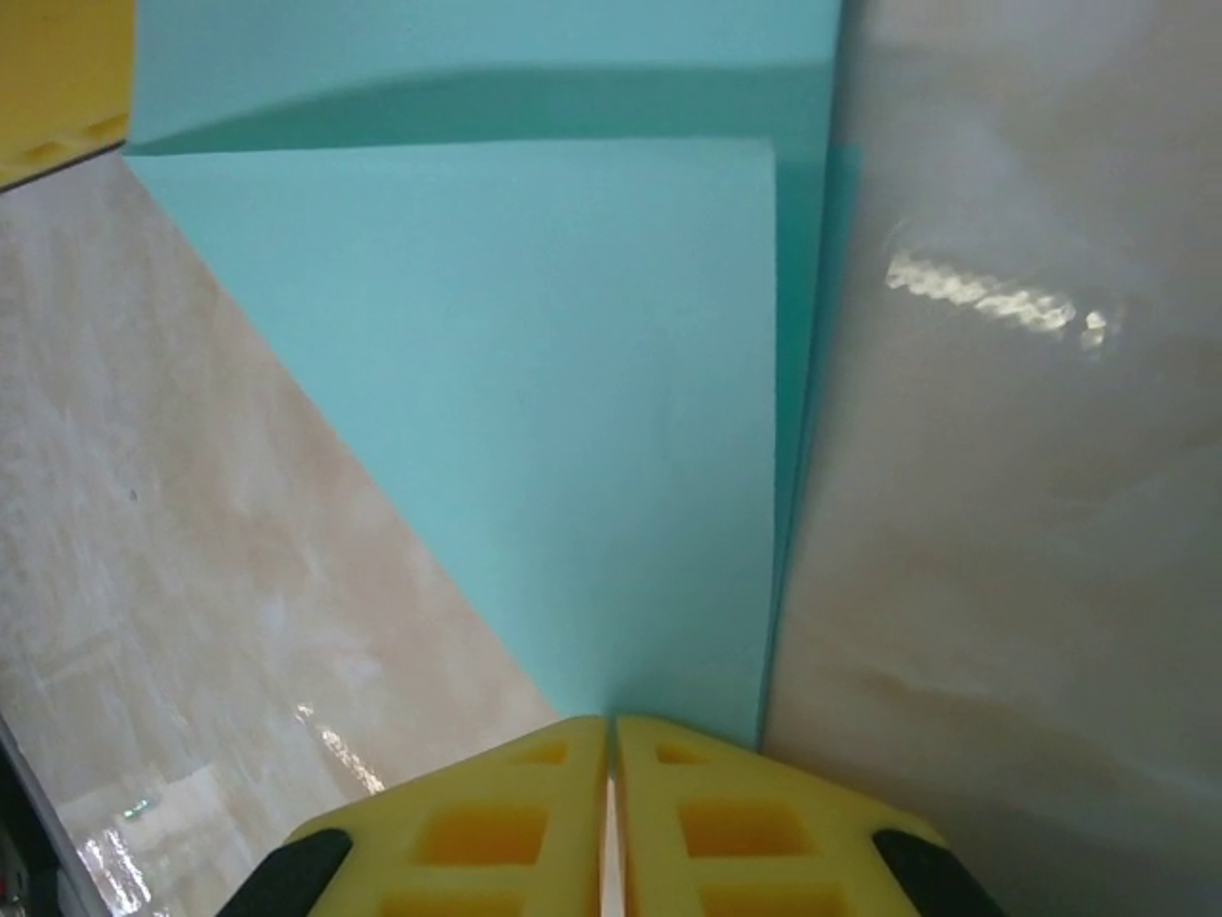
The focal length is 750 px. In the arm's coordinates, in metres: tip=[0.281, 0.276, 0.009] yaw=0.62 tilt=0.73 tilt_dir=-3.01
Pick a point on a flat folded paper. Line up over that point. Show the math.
Flat folded paper: pixel (518, 383)
Where the gripper would land: (625, 745)
Gap right in the picture ≈ -0.011 m
Gap up in the picture ≈ 0.045 m
Picture right, in the arm's axes = (cos(yaw), sin(yaw)) = (cos(0.62), sin(0.62)) = (0.814, 0.581)
Picture up, in the arm's axes = (-sin(yaw), cos(yaw)) = (-0.581, 0.814)
Move = gap right * picture right + gap up * picture up = -0.011 * (0.814, 0.581) + 0.045 * (-0.581, 0.814) = (-0.035, 0.030) m
Target = tip + move = (0.281, 0.276) + (-0.035, 0.030) = (0.246, 0.306) m
Length of the move = sqrt((-0.035)^2 + 0.030^2) = 0.046 m
Lined up before the move (within 0.02 m)? 0.046 >= 0.02, so no
